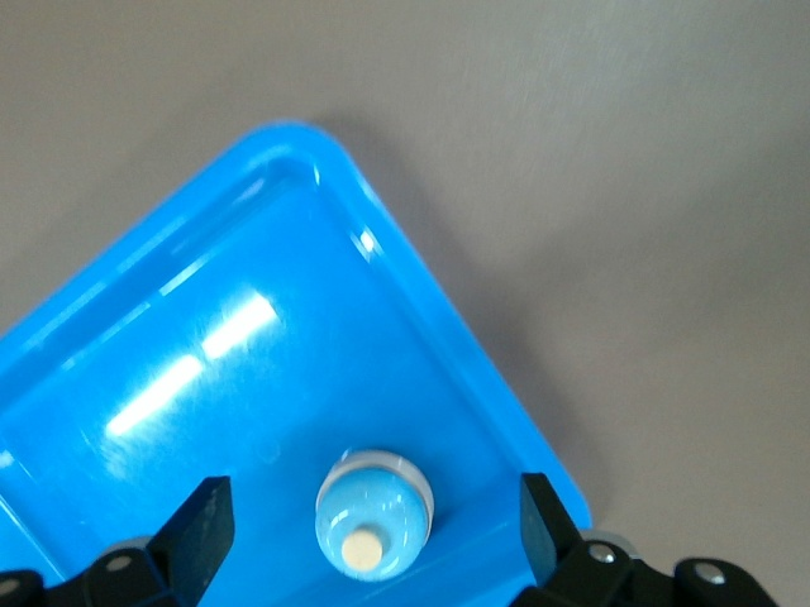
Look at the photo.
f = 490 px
TCP to the blue bell at pixel (373, 519), side/vertical/depth components, in metres?
Answer:
0.005 m to the left, 0.055 m down, 0.072 m forward.
